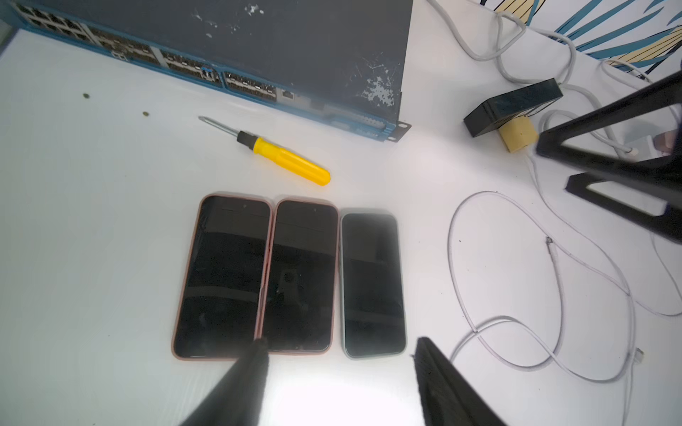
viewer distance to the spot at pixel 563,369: 31.1 centimeters.
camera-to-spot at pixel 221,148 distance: 27.8 centimeters.
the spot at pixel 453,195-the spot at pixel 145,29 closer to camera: The spot at pixel 145,29.
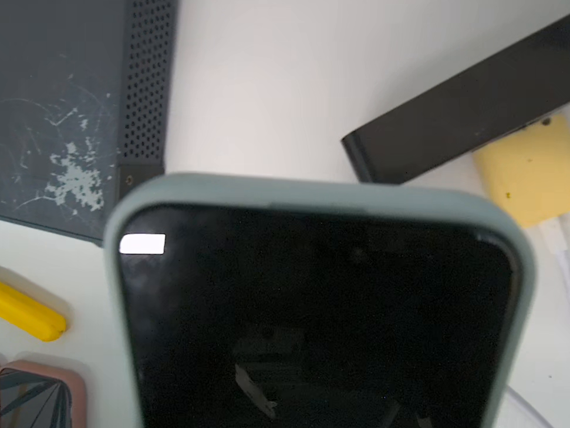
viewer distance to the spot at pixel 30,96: 24.0 centimeters.
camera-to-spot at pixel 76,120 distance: 23.2 centimeters.
